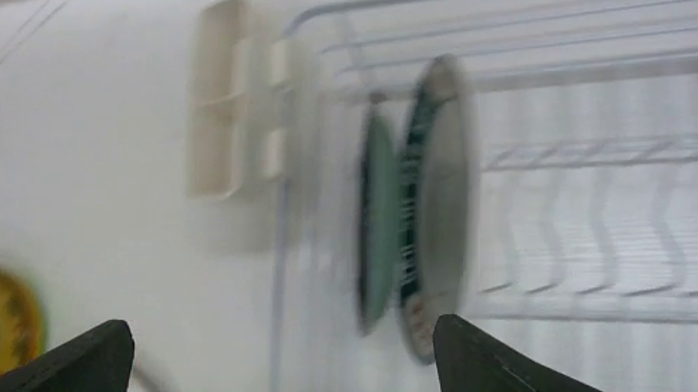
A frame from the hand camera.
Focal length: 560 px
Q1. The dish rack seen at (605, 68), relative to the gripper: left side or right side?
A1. Right

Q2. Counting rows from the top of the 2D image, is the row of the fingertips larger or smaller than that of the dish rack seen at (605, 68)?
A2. Larger

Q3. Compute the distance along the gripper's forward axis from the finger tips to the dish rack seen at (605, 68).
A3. About 27.5 cm

